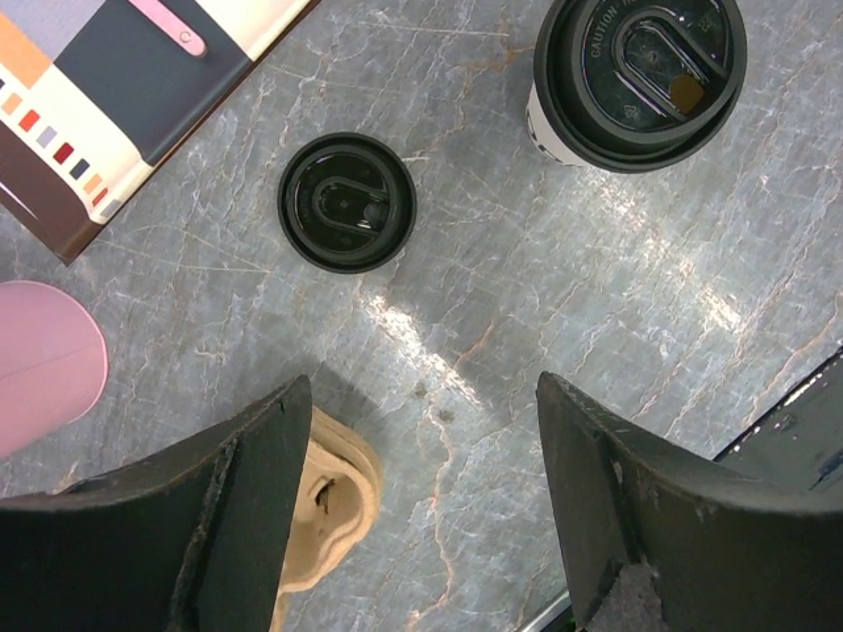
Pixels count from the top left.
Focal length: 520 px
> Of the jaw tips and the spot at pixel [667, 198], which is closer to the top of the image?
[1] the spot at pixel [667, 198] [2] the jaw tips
1
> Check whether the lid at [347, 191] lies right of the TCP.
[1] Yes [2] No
2
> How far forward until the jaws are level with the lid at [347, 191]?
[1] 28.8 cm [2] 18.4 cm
2
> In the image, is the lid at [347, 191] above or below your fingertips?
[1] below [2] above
2
